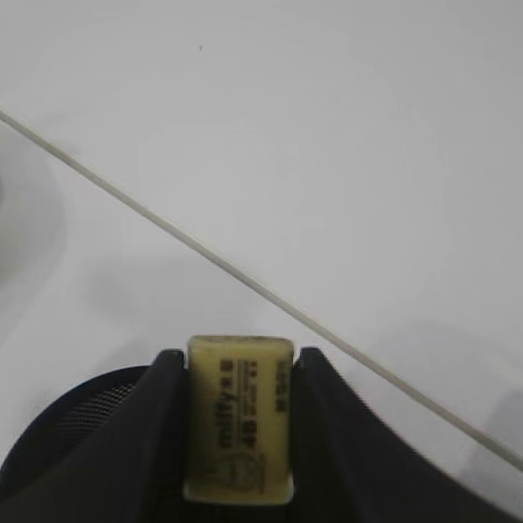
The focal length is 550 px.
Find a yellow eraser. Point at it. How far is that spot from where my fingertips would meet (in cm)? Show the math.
Where the fingertips would meet: at (236, 365), depth ≈ 12.1 cm
Yellow eraser: at (239, 418), depth ≈ 11.0 cm
Forward = object depth - fingertip depth = 11.0 - 12.1 = -1.1 cm
Right of the fingertips ≈ 0.1 cm
Down from the fingertips ≈ 0.8 cm
Straight-line distance = √(forward² + right² + down²) = √((-1.1)² + 0.1² + 0.8²) = 1.4 cm
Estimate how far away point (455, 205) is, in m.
0.401
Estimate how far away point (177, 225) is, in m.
0.346
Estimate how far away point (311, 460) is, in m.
0.094
